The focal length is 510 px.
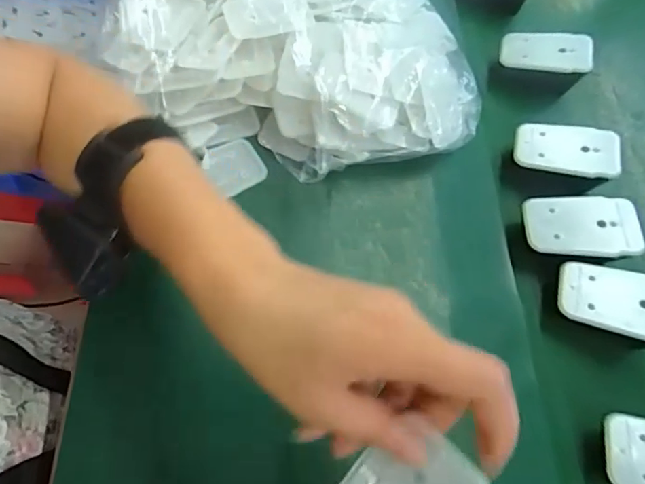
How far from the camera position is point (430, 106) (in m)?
0.389

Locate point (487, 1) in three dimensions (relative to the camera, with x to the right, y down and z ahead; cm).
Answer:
(15.5, -23.4, 49.6)

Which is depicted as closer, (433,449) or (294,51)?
(433,449)

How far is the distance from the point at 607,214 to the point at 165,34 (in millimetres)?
346

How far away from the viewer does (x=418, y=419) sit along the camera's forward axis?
0.251 metres

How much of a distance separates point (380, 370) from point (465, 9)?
0.421 meters

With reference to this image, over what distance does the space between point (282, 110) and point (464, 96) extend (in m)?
0.141

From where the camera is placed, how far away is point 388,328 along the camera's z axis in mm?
217

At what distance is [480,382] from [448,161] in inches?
9.74

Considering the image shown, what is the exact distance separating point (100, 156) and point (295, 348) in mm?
144

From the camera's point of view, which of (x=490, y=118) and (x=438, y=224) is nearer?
(x=438, y=224)

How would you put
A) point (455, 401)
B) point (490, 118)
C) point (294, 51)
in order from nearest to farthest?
1. point (455, 401)
2. point (294, 51)
3. point (490, 118)

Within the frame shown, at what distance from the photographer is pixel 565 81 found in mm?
455

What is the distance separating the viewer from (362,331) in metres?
0.216

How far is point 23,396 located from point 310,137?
28.5 cm

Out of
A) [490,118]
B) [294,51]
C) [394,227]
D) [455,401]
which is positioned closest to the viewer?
[455,401]

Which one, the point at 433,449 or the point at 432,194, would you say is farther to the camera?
the point at 432,194

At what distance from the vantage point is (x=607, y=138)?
16.33 inches

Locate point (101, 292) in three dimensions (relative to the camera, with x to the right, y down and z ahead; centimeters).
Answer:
(-11.8, 2.6, 26.0)

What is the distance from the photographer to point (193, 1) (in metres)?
0.398

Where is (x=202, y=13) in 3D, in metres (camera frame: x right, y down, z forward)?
(-0.100, -0.192, 0.393)

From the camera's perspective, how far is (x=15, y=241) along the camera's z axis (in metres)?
1.006

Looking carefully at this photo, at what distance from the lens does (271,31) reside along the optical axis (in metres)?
0.370
